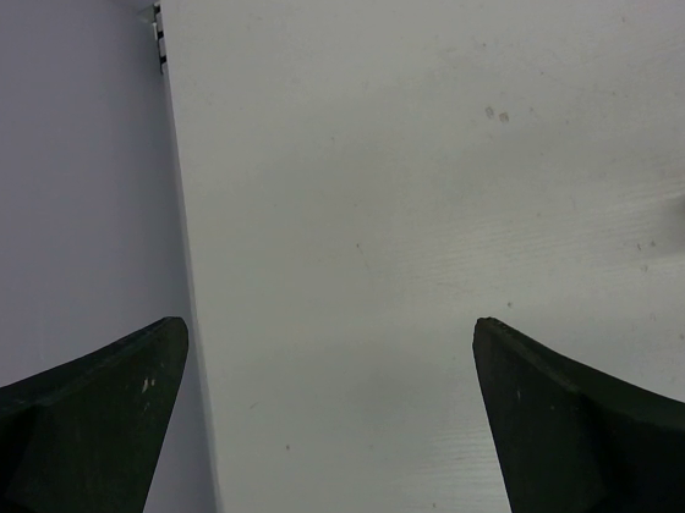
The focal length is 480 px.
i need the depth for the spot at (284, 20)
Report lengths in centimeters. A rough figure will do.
43 cm

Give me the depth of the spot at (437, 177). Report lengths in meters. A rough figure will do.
0.36 m

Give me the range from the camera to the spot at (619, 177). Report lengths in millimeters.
302 mm

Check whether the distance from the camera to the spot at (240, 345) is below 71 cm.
yes

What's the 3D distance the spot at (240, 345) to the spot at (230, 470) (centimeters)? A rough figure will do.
12 cm

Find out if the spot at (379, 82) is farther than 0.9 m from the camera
no

